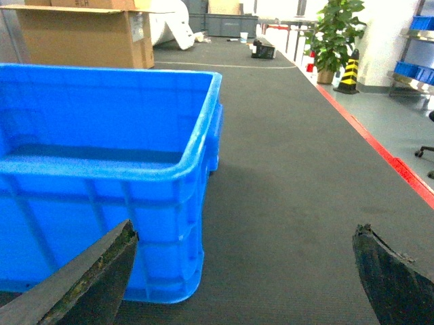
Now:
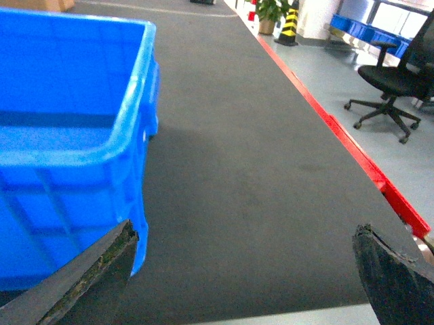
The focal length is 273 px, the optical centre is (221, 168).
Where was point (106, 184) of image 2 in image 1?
[173, 201]
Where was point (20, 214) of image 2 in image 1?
[101, 224]
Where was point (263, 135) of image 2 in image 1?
[321, 175]
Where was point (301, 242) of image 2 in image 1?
hidden
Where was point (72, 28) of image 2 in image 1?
[153, 79]
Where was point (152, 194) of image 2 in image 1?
[209, 225]
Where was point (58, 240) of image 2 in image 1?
hidden
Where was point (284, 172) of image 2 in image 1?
[344, 213]
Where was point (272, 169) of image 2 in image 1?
[331, 209]
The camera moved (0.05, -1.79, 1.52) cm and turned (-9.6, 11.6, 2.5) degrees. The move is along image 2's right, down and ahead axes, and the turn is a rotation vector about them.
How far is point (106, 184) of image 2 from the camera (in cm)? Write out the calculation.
Same point in image 1: (173, 201)
Lens distortion: small
Corrected for the turn = (173, 201) rotated by (9.6, -11.6, -2.5) degrees = (114, 159)
Shift in y = 159 − 184 = -25 px
Pixels from centre = 159 − 168 = -9 px
Depth = (focal length × move down − pixels from centre × move ahead) / shift = (273 × (-1.79) − (-9) × 1.52) / (-25) = (-488.67 − (-13.68)) / (-25) = -474.99 / (-25) = 19.0 cm
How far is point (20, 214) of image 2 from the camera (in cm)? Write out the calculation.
Same point in image 1: (101, 224)
Lens distortion: small
Corrected for the turn = (101, 224) rotated by (9.6, -11.6, -2.5) degrees = (33, 188)
Shift in y = 188 − 214 = -26 px
Pixels from centre = 188 − 168 = 20 px
Depth = (focal length × move down − pixels from centre × move ahead) / shift = (273 × (-1.79) − 20 × 1.52) / (-26) = (-488.67 − 30.4) / (-26) = -519.07 / (-26) = 20.0 cm
